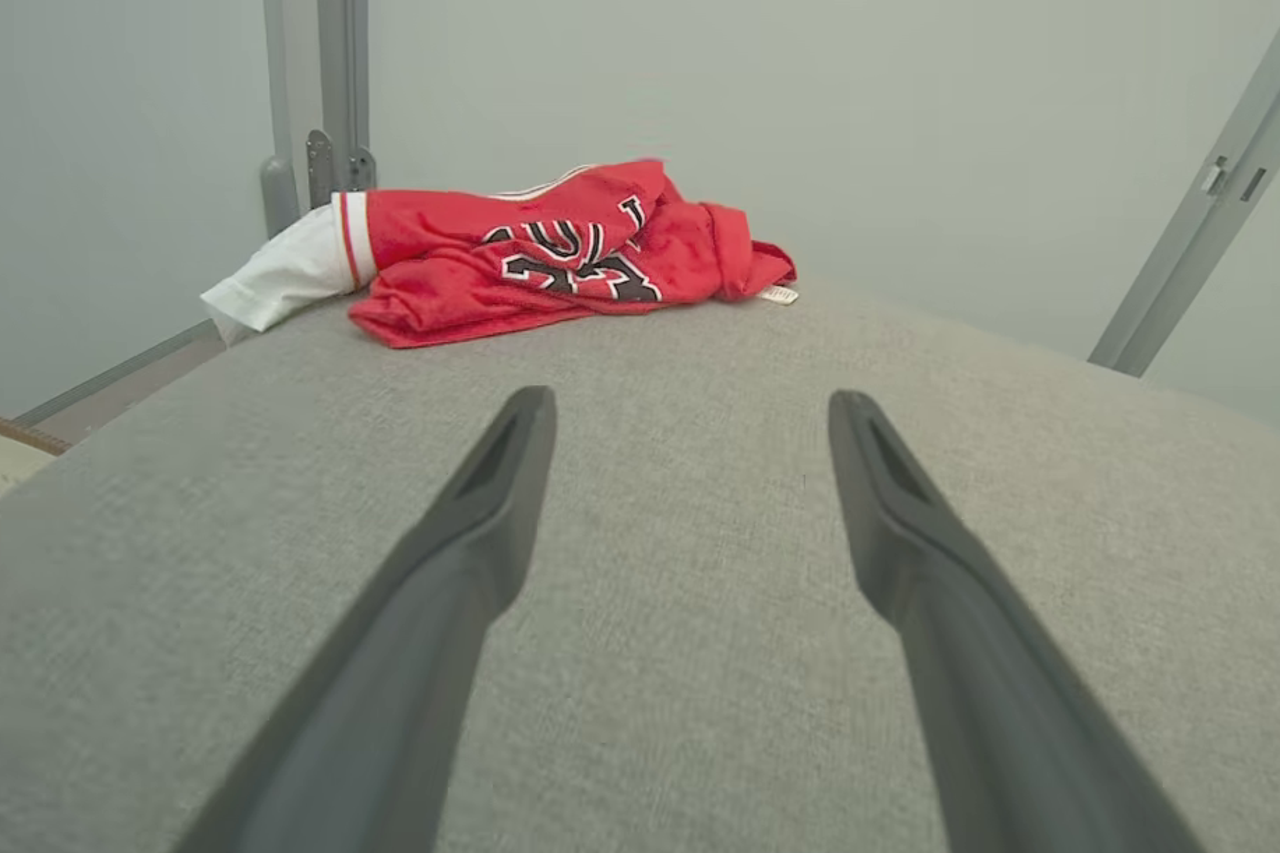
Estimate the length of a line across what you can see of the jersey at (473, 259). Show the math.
Physical span ≈ 31.7 cm
Edge pixels: (213, 288), (748, 230)
Apparent span = √((748 − 213)² + (288 − 230)²) = 538 px
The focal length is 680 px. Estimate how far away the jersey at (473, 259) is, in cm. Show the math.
Depth = focal length × physical span ÷ apparent span = 680 × 31.7 ÷ 538 = 40.1 cm
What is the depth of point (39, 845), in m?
0.169
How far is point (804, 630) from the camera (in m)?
0.248
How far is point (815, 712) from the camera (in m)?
0.225
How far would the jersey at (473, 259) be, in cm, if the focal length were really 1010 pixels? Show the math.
Depth = focal length × physical span ÷ apparent span = 1010 × 31.7 ÷ 538 = 59.5 cm
